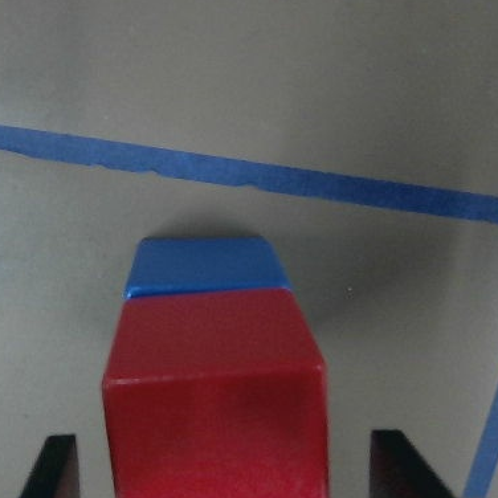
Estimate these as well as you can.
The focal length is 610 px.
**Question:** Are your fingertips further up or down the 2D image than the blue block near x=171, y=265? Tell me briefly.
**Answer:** The fingertips are further down in the 2D image.

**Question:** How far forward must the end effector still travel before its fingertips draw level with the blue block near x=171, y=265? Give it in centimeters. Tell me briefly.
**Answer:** Looks like 4.3 cm.

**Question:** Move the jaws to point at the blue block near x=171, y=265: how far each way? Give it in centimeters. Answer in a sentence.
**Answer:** It needs 1.4 cm to the left and 4.5 cm up.

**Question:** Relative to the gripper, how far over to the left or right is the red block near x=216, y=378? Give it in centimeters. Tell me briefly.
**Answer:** Maybe 0.3 cm to the left.

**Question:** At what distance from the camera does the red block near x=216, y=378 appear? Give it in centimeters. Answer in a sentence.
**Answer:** It's 13.8 cm away.

